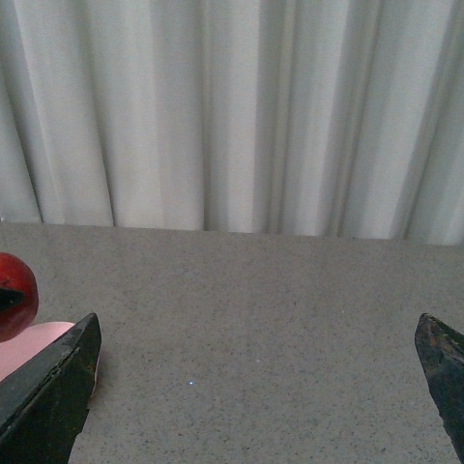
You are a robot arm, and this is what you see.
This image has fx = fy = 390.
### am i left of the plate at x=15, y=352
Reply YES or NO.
NO

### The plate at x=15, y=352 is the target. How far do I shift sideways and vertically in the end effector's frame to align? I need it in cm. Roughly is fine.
Left: 24 centimetres; down: 26 centimetres

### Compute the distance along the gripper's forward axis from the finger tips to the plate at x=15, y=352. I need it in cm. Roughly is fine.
Approximately 23 centimetres

